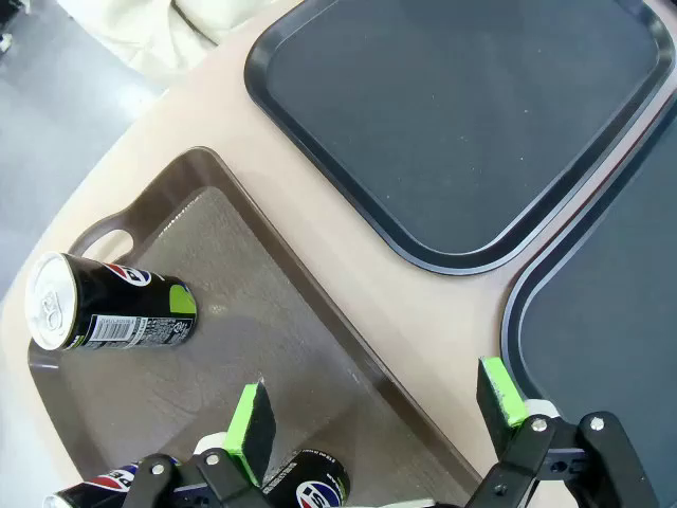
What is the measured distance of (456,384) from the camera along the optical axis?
0.227 metres

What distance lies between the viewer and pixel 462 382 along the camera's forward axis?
22.6 cm

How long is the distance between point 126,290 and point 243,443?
0.441ft

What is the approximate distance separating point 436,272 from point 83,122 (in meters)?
1.419

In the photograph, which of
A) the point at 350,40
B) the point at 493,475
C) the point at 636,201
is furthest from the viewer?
the point at 350,40

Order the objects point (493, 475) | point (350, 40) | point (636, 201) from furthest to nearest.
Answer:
point (350, 40) > point (636, 201) > point (493, 475)

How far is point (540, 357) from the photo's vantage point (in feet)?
0.711

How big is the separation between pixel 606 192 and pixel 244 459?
0.875 ft

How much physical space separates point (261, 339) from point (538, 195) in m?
0.209

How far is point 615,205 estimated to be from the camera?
21.7cm

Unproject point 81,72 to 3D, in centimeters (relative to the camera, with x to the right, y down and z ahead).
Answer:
(-104.7, -79.6, 110.5)

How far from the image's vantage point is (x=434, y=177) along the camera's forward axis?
0.241 metres

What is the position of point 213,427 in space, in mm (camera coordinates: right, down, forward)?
(-97, 112, 251)

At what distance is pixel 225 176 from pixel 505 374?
22.6cm

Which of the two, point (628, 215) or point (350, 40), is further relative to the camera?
point (350, 40)

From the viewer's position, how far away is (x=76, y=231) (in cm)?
29.9

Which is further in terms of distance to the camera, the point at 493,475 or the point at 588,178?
the point at 588,178

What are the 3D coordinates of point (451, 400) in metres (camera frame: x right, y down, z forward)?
(0.067, 0.081, 0.227)

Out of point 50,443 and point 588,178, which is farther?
point 50,443

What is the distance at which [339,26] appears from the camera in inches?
10.55

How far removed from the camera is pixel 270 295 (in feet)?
0.829

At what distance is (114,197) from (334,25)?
24.0 cm

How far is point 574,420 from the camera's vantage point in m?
0.207
